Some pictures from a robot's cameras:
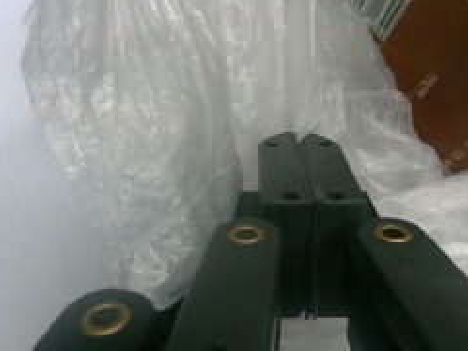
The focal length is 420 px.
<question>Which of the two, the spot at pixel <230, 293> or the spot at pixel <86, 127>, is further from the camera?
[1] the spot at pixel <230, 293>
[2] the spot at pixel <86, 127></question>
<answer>[2]</answer>
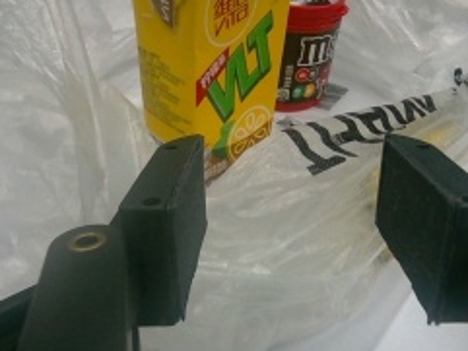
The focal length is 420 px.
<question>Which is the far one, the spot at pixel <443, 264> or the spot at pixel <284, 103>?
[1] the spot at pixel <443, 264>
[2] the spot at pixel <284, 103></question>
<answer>[2]</answer>
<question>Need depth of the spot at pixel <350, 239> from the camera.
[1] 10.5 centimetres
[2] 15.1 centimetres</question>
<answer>[2]</answer>
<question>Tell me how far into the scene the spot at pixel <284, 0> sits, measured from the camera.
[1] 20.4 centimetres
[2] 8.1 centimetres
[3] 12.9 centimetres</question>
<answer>[1]</answer>
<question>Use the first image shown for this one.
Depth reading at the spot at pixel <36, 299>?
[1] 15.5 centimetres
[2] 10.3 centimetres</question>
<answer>[2]</answer>
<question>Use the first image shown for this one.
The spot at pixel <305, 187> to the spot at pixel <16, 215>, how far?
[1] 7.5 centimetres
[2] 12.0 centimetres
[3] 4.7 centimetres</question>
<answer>[1]</answer>
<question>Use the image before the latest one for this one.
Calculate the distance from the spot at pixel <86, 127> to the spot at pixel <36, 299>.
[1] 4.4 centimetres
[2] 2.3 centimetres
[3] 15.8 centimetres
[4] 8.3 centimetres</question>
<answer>[1]</answer>
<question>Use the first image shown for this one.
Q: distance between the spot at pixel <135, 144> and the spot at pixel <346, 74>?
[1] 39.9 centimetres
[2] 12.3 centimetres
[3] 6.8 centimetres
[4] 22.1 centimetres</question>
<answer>[3]</answer>
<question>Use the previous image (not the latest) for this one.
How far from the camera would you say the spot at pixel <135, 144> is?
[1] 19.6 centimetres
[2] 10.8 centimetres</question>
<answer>[2]</answer>
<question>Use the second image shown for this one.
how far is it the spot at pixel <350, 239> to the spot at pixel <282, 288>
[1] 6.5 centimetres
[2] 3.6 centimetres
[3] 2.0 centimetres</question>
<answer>[2]</answer>
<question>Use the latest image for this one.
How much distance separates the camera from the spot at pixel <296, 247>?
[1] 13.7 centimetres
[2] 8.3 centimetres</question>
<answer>[1]</answer>
